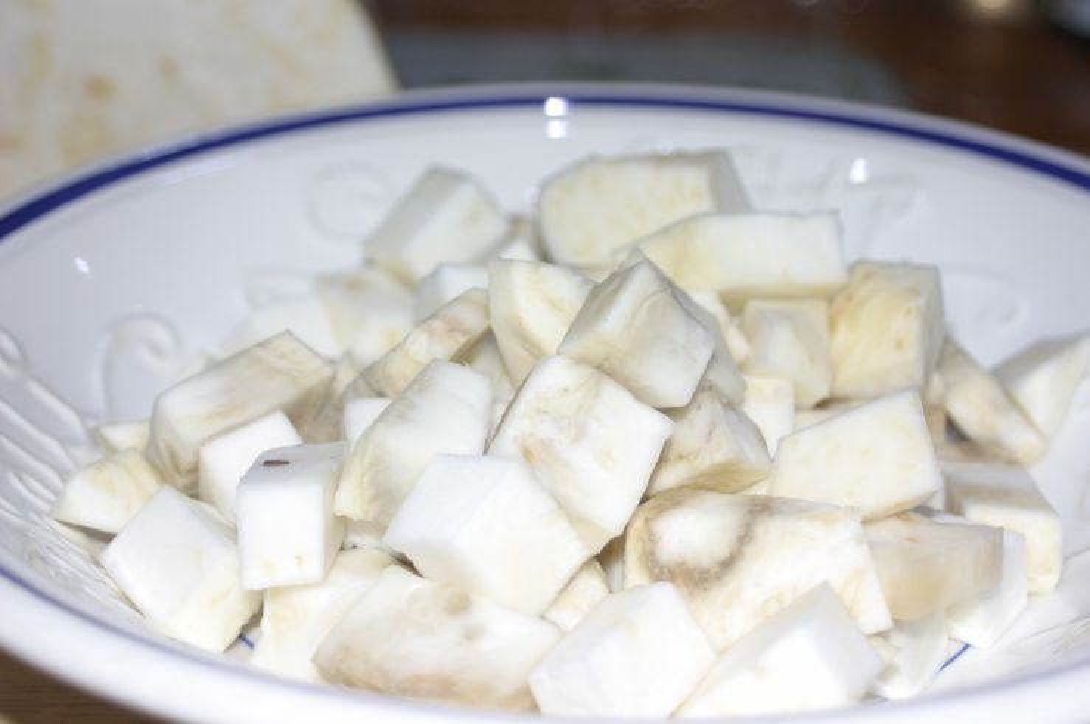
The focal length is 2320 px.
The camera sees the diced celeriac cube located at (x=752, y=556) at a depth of 0.302 m.
